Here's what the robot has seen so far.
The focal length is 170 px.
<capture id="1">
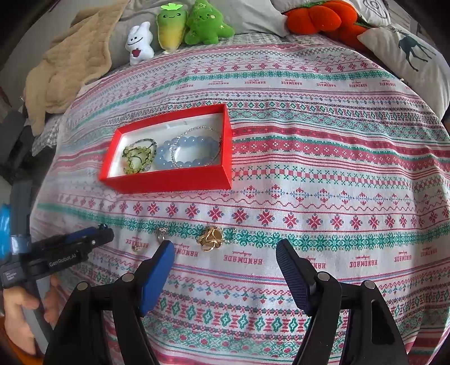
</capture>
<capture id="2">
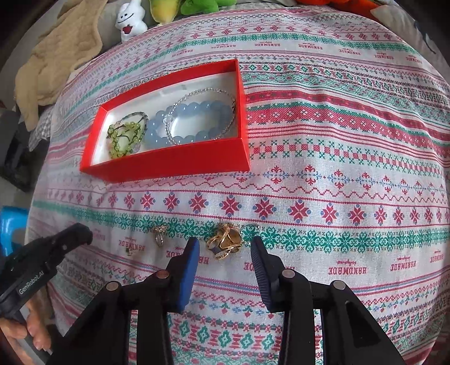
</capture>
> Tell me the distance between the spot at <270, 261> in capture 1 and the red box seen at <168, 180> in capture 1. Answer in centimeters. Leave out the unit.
14.4
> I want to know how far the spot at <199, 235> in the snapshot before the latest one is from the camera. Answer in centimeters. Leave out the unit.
19.5
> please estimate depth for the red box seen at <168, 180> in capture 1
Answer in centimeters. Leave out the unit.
19.2
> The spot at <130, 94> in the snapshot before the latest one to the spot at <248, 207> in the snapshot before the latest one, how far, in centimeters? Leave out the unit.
41.9
